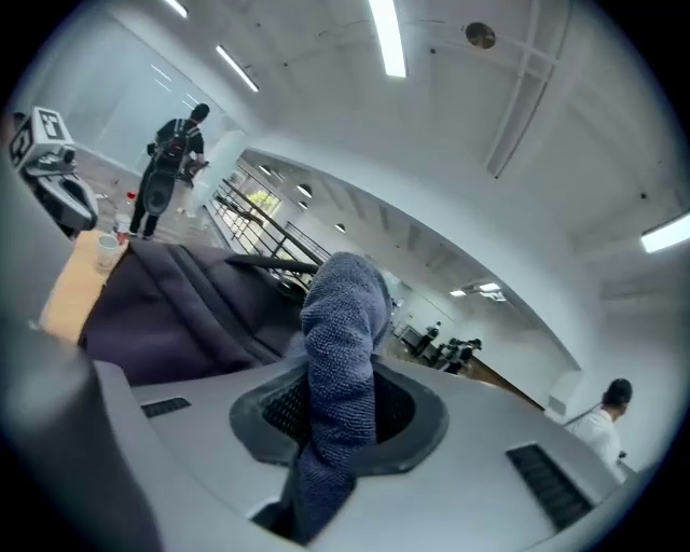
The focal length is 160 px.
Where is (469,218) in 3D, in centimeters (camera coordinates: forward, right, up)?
(168.5, 159.7, 69.7)

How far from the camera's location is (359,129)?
7.748ft

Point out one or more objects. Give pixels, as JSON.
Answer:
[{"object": "bunched blue-grey cloth", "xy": [345, 314]}]

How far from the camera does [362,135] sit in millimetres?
2330

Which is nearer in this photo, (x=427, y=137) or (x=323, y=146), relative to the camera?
(x=427, y=137)

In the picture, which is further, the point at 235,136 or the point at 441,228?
the point at 235,136

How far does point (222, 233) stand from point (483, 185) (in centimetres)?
473.3

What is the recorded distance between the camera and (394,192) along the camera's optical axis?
205.2cm

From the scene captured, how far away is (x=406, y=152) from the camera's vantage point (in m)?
2.054

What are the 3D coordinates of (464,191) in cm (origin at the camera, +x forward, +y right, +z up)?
(173.8, 162.3, 109.9)

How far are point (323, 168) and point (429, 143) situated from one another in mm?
1747

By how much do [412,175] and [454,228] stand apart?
961mm

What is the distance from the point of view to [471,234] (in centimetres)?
164.9

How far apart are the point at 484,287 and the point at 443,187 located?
2.738 meters

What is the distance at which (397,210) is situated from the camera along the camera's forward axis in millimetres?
2050

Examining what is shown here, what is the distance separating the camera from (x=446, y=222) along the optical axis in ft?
5.813

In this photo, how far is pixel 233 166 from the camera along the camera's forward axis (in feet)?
11.875

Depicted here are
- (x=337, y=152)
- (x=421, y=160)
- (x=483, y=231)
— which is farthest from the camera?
(x=337, y=152)
